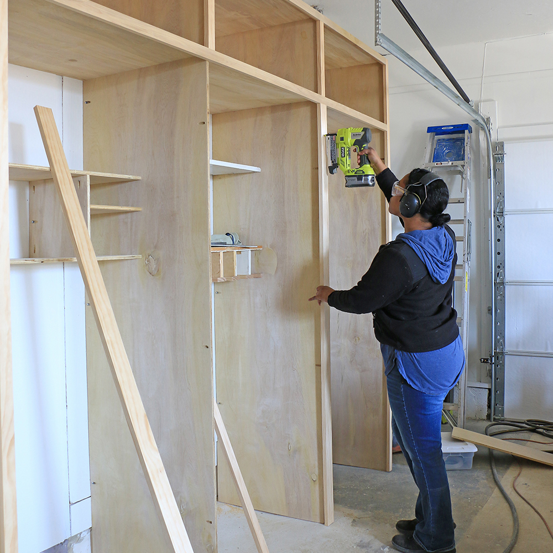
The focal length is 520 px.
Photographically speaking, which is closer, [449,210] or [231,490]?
[231,490]

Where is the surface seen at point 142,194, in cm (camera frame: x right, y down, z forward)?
(-52, -32, 204)

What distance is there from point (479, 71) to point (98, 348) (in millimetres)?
3817

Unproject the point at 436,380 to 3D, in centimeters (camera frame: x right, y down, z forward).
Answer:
(69, 45, 227)

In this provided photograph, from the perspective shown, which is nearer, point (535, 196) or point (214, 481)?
point (214, 481)

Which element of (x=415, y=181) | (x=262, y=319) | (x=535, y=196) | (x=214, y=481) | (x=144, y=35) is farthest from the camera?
(x=535, y=196)

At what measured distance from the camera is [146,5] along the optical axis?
1854 millimetres

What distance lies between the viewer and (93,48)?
1.76 m

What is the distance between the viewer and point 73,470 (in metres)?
2.16

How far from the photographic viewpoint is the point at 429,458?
2277 millimetres

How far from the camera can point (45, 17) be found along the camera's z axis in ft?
4.95

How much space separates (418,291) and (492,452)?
6.35 feet

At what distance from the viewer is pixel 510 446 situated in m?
3.35

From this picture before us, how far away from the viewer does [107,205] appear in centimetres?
190

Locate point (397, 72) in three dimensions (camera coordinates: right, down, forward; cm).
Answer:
(106, -178, 457)

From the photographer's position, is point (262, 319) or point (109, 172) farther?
point (262, 319)

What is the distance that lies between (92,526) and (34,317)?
94 cm

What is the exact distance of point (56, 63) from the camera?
1.92 m

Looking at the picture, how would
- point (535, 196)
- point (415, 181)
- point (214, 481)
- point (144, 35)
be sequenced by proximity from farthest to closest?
point (535, 196), point (415, 181), point (214, 481), point (144, 35)

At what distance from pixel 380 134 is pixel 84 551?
2683 mm

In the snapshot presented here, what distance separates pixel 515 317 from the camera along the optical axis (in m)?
4.30

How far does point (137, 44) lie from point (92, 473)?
1.69 metres

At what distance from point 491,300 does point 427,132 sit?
59.6 inches
